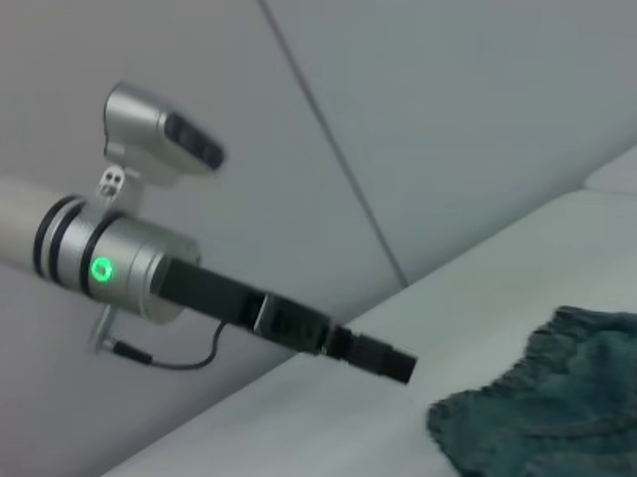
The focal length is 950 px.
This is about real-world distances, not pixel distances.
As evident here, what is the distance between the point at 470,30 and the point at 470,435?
1.422 ft

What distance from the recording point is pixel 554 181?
95.2 centimetres

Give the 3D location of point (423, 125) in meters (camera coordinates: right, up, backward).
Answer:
(0.099, 0.107, -0.897)

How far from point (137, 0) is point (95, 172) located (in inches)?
5.77

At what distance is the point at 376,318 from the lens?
890 mm

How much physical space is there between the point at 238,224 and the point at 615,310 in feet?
1.18

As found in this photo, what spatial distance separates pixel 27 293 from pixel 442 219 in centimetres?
38.5

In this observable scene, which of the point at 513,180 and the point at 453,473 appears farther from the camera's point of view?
the point at 513,180

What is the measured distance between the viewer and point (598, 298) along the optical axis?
0.70 meters

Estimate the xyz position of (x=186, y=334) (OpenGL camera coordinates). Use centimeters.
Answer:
(-12.2, -9.0, -89.5)

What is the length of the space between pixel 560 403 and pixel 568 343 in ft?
0.20

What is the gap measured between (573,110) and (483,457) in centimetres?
47.9

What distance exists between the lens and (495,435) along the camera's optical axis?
577 millimetres

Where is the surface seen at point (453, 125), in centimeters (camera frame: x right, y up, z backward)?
(12.8, 10.8, -90.6)

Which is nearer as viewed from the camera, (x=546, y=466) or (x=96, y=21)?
(x=546, y=466)

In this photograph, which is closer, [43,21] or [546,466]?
[546,466]

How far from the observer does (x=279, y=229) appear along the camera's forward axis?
0.89m

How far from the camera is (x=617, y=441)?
518 mm

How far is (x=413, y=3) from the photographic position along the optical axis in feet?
2.83

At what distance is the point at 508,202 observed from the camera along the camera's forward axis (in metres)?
0.94

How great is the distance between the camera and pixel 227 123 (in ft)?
2.78
